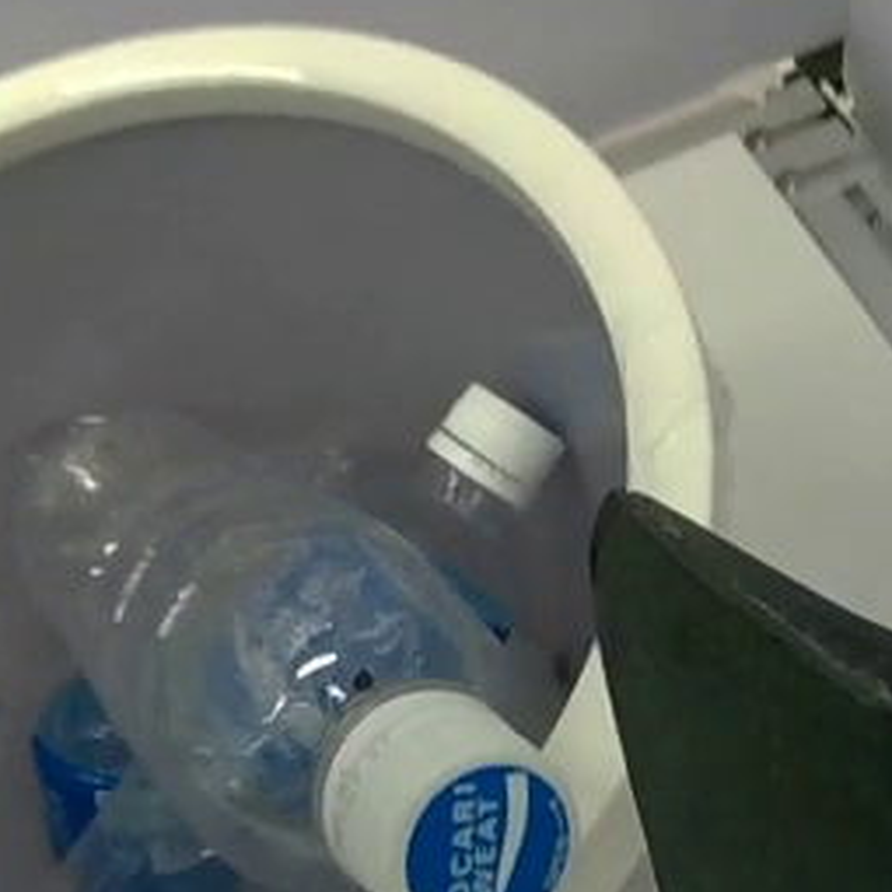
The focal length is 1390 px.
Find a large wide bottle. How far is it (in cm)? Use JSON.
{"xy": [292, 673], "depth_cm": 31.4}
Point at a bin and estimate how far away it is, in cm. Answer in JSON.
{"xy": [285, 236], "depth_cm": 32.1}
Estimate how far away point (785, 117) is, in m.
0.636
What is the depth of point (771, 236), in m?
0.592
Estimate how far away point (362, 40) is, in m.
0.322
